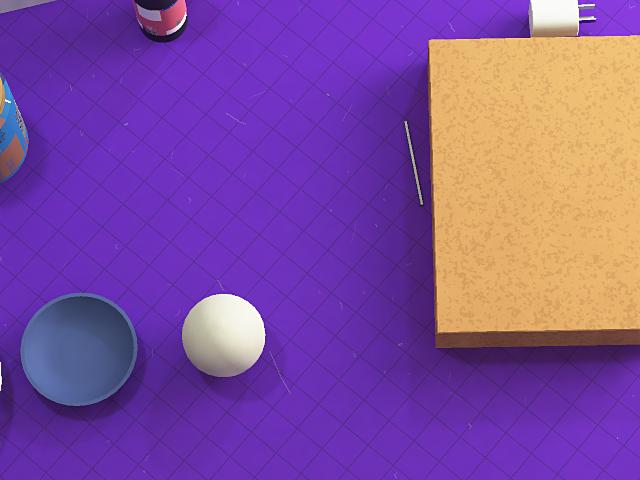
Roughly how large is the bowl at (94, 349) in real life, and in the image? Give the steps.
Actual span ≈ 9.3 cm
Endpoints: (21, 349), (136, 349)
Span in the image = 136 − 21 = 115 px
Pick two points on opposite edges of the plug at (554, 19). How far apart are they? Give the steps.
Actual span ≈ 5.7 cm
Endpoints: (529, 19), (595, 19)
Span in the image = 595 − 529 = 66 px
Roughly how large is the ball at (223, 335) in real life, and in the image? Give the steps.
Actual span ≈ 6.5 cm
Endpoints: (223, 294), (223, 376)
Span in the image = 376 − 294 = 82 px
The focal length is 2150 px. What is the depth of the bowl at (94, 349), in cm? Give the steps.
Depth = focal length × actual span / span in the image = 2150 × 9.3 / 115 = 173.9 cm
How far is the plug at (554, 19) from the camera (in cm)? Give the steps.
Depth = focal length × actual span / span in the image = 2150 × 5.7 / 66 = 185.7 cm
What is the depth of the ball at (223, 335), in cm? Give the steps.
Depth = focal length × actual span / span in the image = 2150 × 6.5 / 82 = 170.4 cm
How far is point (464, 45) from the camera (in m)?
1.783
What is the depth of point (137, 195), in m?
1.798
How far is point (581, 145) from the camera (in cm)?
175.3
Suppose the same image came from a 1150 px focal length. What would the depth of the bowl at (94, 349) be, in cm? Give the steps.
Depth = focal length × actual span / span in the image = 1150 × 9.3 / 115 = 93.0 cm
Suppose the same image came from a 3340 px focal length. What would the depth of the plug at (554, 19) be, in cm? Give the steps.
Depth = focal length × actual span / span in the image = 3340 × 5.7 / 66 = 288.5 cm
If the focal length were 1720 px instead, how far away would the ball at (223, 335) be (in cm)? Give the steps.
Depth = focal length × actual span / span in the image = 1720 × 6.5 / 82 = 136.3 cm
